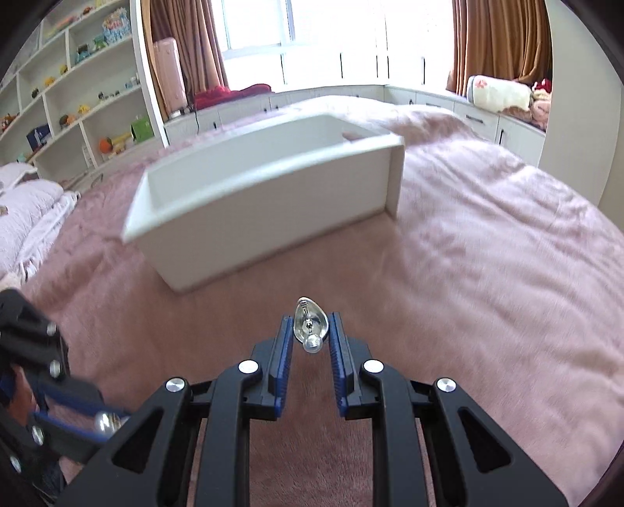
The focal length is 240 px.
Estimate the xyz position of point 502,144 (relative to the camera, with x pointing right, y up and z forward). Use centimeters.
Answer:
(119.9, 72.7, 101.9)

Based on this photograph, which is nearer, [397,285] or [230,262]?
[397,285]

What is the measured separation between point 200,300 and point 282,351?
175 millimetres

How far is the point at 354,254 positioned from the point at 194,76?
1.866m

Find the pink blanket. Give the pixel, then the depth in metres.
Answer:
(488, 281), 0.208 metres

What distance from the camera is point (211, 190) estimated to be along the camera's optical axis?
18.0cm

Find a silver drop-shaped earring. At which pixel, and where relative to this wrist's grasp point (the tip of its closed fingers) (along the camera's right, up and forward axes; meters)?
[309,323], offset (-0.002, 0.005, -0.014)

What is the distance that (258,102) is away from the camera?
1312 mm

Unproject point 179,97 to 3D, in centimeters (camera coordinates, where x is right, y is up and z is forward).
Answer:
(-89.1, 109.0, 115.8)

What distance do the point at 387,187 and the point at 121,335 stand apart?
1.190 feet

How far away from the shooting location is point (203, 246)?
0.693 ft

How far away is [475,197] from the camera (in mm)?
314

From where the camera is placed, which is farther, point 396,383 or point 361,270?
point 361,270

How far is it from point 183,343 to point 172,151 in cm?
87.3

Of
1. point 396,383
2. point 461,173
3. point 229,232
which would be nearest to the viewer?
point 396,383

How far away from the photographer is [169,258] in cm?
19.9

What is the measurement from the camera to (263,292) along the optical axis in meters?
0.231

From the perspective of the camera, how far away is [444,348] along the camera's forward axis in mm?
171

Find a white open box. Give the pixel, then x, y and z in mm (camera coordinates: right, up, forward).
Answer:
[269,195], at (-38, 57, 207)

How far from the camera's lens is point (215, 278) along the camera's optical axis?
0.811 ft
